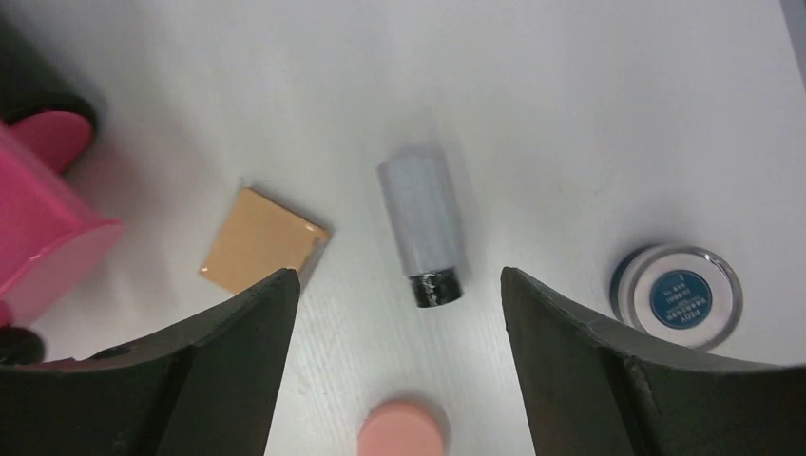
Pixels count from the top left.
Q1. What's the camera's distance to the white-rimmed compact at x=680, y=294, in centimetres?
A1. The white-rimmed compact at x=680, y=294 sits about 23.5 centimetres away.

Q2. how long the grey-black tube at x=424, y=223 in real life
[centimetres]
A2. 10.4 centimetres.

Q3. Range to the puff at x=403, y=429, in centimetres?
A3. The camera is 25.9 centimetres from the puff at x=403, y=429.

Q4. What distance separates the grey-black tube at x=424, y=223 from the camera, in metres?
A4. Roughly 0.242 metres.

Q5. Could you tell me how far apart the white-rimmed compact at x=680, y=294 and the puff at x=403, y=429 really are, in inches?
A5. They're about 7.3 inches apart.

